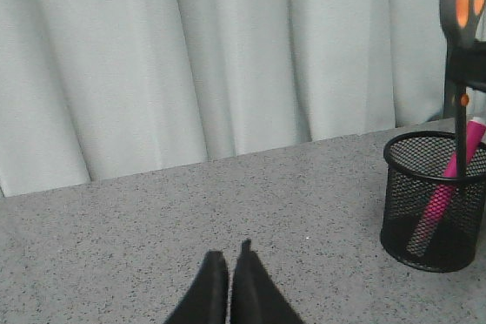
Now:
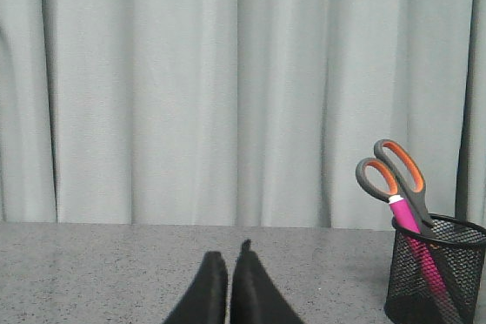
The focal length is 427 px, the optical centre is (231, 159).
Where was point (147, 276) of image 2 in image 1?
[114, 261]
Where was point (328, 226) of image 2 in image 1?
[308, 139]
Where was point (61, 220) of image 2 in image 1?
[7, 193]
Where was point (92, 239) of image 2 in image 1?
[46, 216]
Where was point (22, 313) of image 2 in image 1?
out of view
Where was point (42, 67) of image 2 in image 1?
out of view
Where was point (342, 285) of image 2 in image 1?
[331, 227]
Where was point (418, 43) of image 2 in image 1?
out of view
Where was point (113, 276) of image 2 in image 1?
[75, 269]
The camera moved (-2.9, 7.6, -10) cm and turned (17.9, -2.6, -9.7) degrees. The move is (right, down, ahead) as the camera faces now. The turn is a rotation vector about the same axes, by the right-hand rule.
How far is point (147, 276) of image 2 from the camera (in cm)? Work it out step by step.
Same point in image 1: (114, 261)
Lens distortion: small
Corrected for the turn = (114, 261) rotated by (-17.9, 2.6, 9.7) degrees = (92, 392)
Shift in y = 392 - 276 = 116 px
Pixels from centre = 392 - 159 = 233 px
Depth = (focal length * move down - pixels from centre * move ahead) / shift = (427 * 7.6 - 233 * (-10)) / 116 = (3245.2 - (-2330)) / 116 = 5575.2 / 116 = 48.1 cm
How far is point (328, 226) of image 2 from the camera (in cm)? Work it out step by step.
Same point in image 1: (308, 139)
Lens distortion: small
Corrected for the turn = (308, 139) rotated by (-17.9, 2.6, 9.7) degrees = (322, 291)
Shift in y = 291 - 226 = 65 px
Pixels from centre = 291 - 159 = 132 px
Depth = (focal length * move down - pixels from centre * move ahead) / shift = (427 * 7.6 - 132 * (-10)) / 65 = (3245.2 - (-1320)) / 65 = 4565.2 / 65 = 70.2 cm
